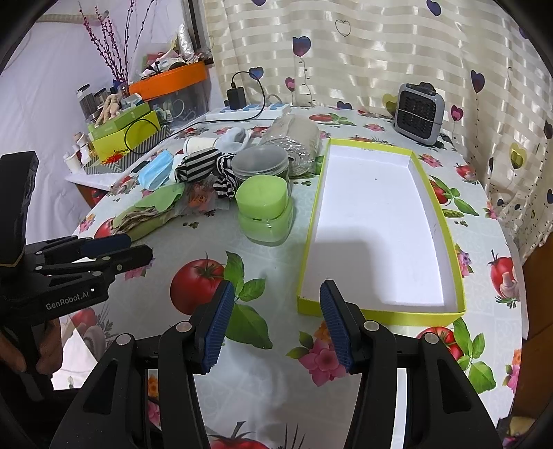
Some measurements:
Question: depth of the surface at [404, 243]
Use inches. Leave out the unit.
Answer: 8.2

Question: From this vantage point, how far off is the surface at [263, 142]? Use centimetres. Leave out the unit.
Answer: 28.5

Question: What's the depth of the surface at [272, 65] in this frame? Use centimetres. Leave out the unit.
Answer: 50.3

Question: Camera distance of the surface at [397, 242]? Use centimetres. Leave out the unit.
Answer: 21.1

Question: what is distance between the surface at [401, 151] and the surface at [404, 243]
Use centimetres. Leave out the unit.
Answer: 18.7

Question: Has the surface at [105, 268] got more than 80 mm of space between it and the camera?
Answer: Yep.

